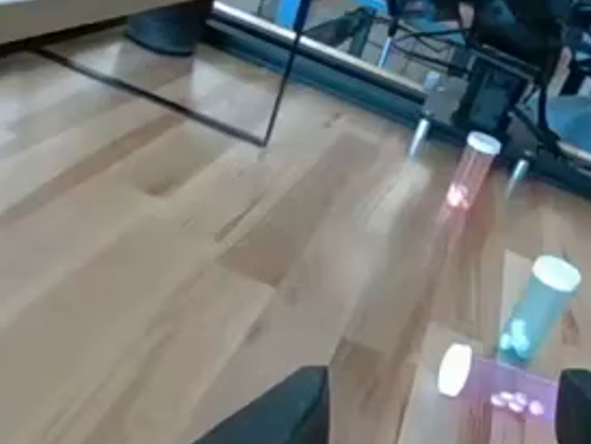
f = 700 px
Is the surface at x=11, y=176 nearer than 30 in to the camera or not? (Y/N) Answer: Y.
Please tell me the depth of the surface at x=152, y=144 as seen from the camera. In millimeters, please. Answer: ~510 mm.
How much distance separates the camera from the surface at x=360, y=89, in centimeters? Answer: ~73.3 cm.
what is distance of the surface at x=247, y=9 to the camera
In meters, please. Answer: ~0.802 m.
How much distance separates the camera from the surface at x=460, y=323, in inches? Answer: ~16.3 in.
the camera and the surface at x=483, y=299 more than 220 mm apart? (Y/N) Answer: Y.
